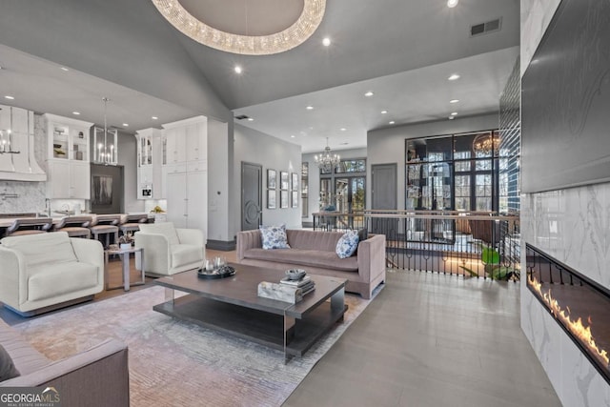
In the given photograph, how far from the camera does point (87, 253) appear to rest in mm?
3365

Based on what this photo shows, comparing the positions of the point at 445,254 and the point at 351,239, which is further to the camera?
the point at 445,254

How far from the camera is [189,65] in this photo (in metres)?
5.96

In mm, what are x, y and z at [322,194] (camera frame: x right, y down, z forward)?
(825, -401, 12516)

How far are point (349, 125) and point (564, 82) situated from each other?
22.0 feet

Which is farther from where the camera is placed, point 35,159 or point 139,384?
point 35,159

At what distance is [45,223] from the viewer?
15.9ft

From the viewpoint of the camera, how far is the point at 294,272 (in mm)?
2557

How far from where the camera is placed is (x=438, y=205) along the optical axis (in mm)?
7809

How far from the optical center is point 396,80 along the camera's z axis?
5.11 metres

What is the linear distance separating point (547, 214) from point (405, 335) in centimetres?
153

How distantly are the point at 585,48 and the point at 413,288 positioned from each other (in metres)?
3.20

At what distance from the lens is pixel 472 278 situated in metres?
4.25

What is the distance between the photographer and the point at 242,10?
4.55 m

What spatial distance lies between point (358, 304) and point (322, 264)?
2.40ft

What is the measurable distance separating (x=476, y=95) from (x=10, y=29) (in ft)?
26.0

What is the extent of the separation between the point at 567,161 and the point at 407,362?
5.65 ft

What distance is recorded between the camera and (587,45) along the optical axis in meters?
1.26

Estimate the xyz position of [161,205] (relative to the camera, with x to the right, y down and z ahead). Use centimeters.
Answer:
(-455, 6, 849)

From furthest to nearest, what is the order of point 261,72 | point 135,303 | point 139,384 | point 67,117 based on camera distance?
1. point 67,117
2. point 261,72
3. point 135,303
4. point 139,384

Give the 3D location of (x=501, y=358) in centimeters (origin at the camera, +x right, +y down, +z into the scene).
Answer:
(157, 124, 213)

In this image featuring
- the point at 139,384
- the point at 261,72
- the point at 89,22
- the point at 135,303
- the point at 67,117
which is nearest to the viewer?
the point at 139,384

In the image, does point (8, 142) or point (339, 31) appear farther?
point (8, 142)
